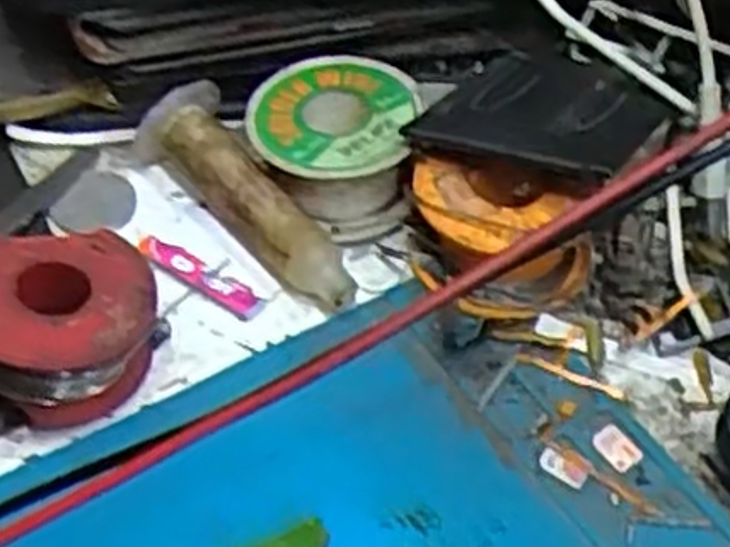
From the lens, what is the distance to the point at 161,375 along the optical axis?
0.327 metres

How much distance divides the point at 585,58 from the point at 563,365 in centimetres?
12.8

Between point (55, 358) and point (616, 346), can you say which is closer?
point (55, 358)

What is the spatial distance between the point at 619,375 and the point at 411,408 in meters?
0.062

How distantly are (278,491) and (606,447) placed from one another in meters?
0.089

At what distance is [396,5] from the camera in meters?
0.391

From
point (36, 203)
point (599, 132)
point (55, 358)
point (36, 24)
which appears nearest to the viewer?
point (55, 358)

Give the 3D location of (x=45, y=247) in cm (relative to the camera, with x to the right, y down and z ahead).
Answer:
(-8.6, -0.7, 31.4)

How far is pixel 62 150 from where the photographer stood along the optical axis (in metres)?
0.385

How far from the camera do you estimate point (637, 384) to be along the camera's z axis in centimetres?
33.1

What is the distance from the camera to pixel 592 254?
0.357m

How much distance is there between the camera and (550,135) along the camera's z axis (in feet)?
1.102

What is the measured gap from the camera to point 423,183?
0.342 metres

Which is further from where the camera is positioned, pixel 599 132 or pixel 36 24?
pixel 36 24

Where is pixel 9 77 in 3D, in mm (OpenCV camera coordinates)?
(-117, -64, 382)

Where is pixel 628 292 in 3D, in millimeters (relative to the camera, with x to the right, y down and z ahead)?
(78, 6, 347)

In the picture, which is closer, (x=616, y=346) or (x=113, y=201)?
(x=616, y=346)

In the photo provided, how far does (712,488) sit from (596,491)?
32 mm

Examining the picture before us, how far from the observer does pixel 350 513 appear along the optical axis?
298mm

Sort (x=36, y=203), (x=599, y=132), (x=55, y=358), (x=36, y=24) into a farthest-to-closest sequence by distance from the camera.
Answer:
1. (x=36, y=24)
2. (x=36, y=203)
3. (x=599, y=132)
4. (x=55, y=358)

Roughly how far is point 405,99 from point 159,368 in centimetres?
11.2

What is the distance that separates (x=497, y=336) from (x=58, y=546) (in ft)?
0.434

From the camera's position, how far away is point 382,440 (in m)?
0.314
